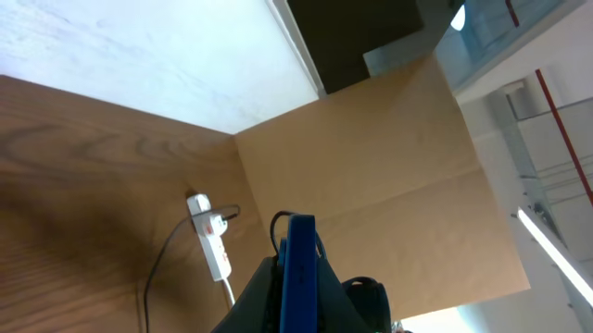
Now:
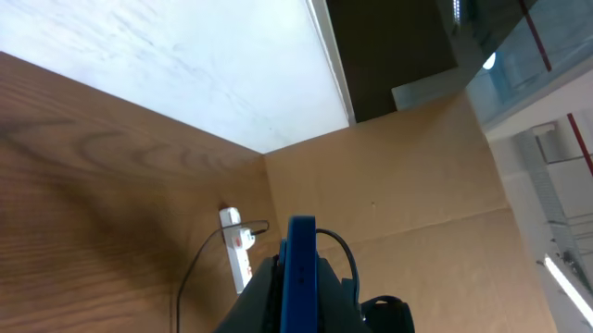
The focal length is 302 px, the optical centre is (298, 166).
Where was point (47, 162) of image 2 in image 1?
out of view
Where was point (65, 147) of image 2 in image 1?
out of view
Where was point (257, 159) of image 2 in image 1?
[226, 141]
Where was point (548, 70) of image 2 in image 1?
[516, 26]
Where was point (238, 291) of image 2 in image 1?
[215, 279]
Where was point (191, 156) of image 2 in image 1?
[148, 145]
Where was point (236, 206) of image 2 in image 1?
[205, 192]
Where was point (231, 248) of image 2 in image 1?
[202, 236]
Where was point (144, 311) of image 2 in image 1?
[106, 314]
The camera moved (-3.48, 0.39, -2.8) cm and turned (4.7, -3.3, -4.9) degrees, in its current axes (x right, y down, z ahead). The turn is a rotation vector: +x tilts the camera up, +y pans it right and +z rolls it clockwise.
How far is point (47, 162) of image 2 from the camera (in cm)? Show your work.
Match in image 1: out of view, so can't triangulate
Estimated depth: about 36.8 cm
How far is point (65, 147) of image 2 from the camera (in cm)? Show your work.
Match in image 1: out of view, so can't triangulate
Estimated depth: about 39.6 cm
